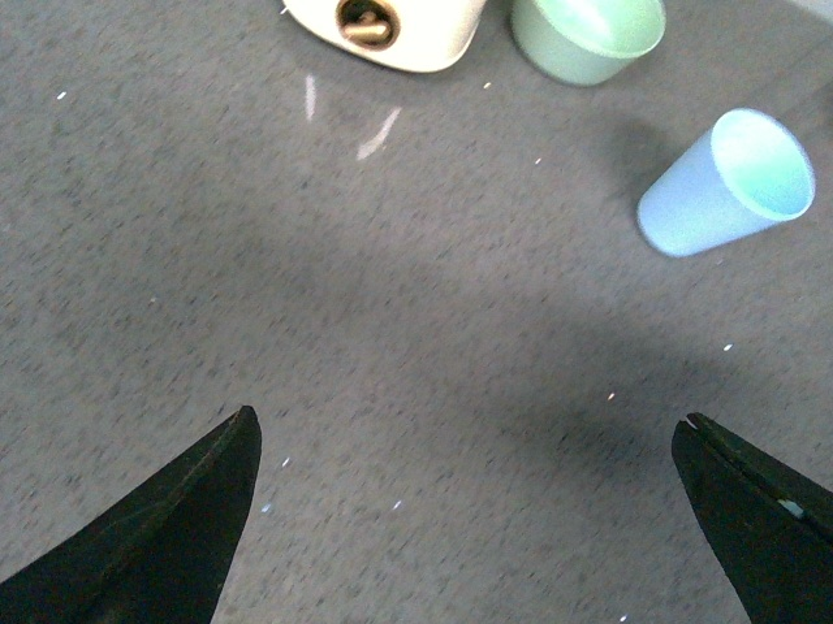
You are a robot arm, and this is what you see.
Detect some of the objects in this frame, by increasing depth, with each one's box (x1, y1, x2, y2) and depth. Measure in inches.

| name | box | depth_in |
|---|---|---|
| light blue cup | [638, 109, 815, 257] | 13.8 |
| light green cup | [512, 0, 666, 86] | 14.0 |

